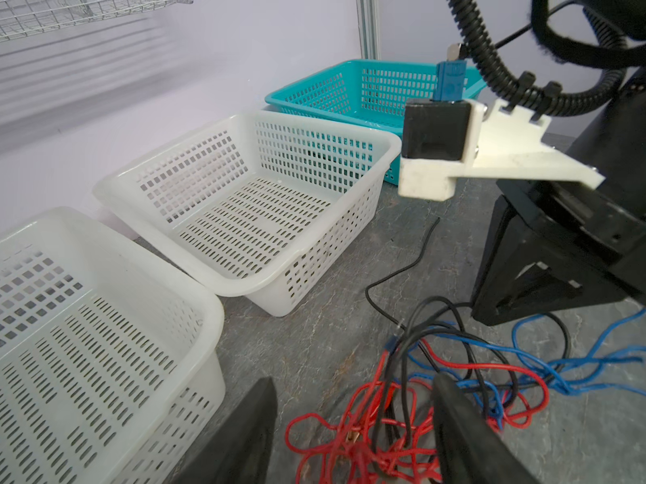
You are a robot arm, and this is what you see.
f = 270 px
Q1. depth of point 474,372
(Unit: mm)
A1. It's 224 mm away.

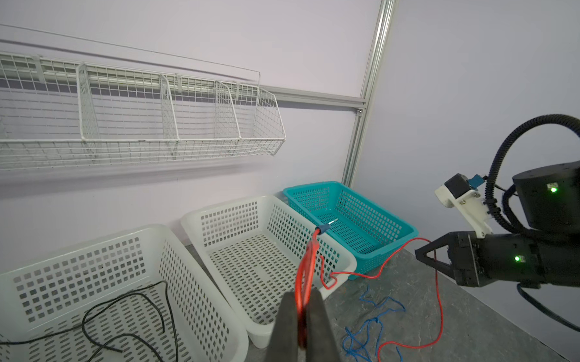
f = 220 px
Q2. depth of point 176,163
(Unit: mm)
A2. It's 549 mm away.

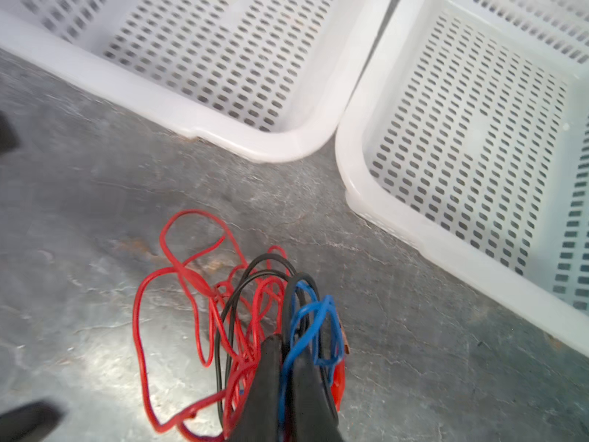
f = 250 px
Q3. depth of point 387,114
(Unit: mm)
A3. It's 249 mm away.

